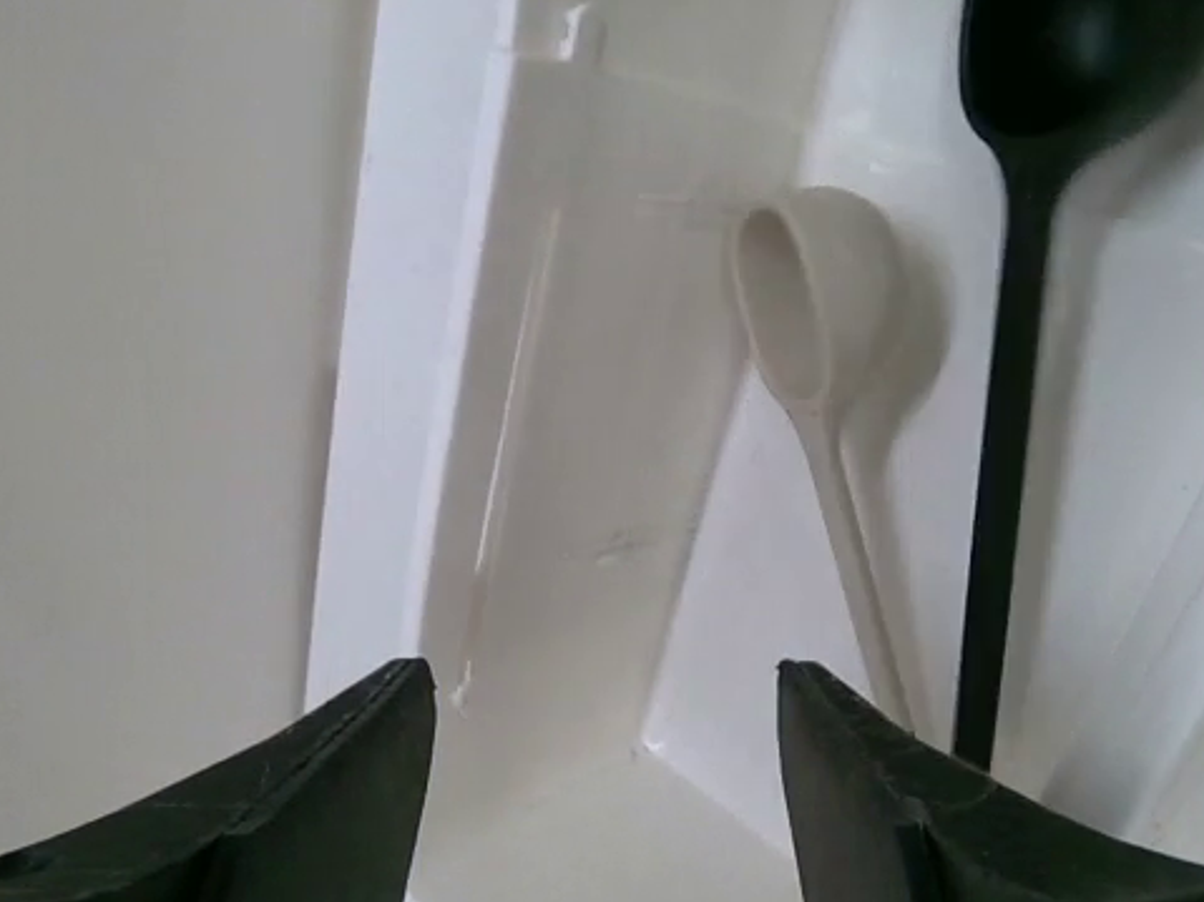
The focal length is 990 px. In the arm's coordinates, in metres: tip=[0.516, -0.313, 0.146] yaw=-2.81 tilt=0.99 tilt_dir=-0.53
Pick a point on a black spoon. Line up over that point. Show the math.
Black spoon: at (1084, 46)
Spot straight below the gripper: (947, 573)
Error right in the image ≈ 0.035 m
Error up in the image ≈ 0.099 m
Image right, in the arm's axes = (cos(yaw), sin(yaw)) = (cos(-2.81), sin(-2.81)) = (-0.946, -0.326)
Image up, in the arm's axes = (-sin(yaw), cos(yaw)) = (0.326, -0.946)
Move = error right × image right + error up × image up = 0.035 × (-0.946, -0.326) + 0.099 × (0.326, -0.946) = (-0.001, -0.105) m
Goal = tip + move = (0.516, -0.313) + (-0.001, -0.105) = (0.515, -0.418) m
Length of the move = √((-0.001)² + (-0.105)²) = 0.105 m
Lined up to begin with (within 0.02 m)? 0.105 ≥ 0.02, so no
